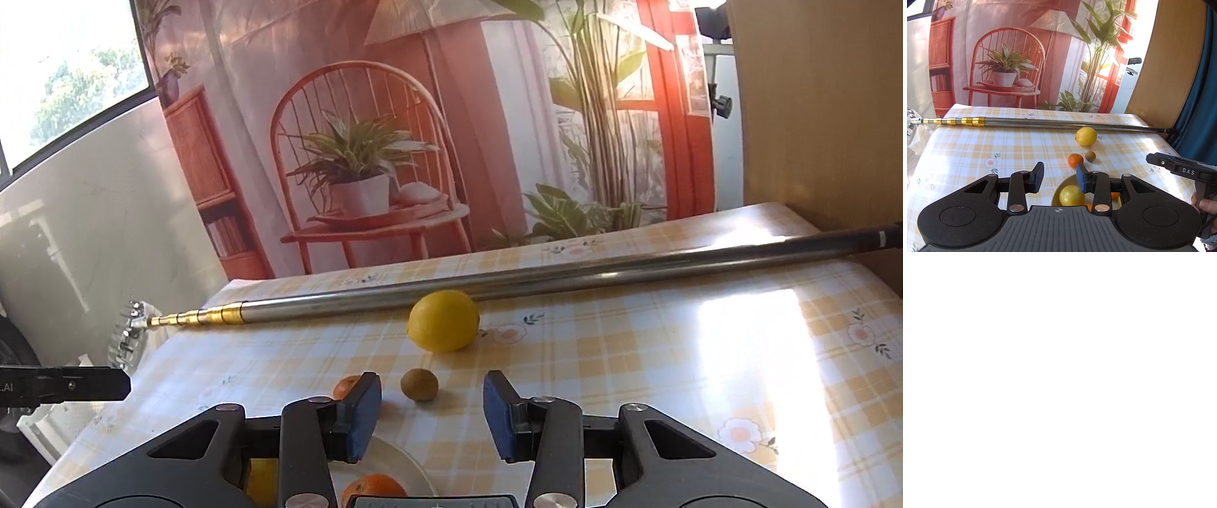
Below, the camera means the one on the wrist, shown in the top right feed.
how far away is point (1120, 110) from the camera in this shot
Answer:
1.011 metres
how far away is the yellow citrus at (1072, 195) from the camera in this shot
Answer:
0.225 metres
how far away is the yellow-checked tablecloth at (965, 151) from the camera in this shot
Answer:
0.301 metres
how far away is point (1015, 165) from the camera in this shot
Answer:
0.311 metres
